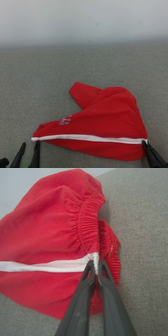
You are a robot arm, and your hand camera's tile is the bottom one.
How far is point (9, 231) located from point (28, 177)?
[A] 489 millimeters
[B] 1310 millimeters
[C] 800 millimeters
A
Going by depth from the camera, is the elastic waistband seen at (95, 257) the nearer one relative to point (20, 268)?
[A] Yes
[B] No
A
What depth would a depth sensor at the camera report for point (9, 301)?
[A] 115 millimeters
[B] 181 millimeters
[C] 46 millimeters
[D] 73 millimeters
B
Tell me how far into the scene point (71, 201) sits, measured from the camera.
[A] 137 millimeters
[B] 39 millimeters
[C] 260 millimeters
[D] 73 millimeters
A
